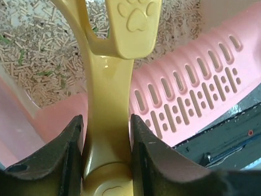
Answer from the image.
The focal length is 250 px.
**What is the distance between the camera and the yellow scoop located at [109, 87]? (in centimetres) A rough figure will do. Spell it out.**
eleven centimetres

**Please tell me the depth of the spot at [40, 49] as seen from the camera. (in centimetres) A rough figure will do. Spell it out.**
twenty-three centimetres

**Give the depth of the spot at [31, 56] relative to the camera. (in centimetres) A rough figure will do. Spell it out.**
twenty-two centimetres

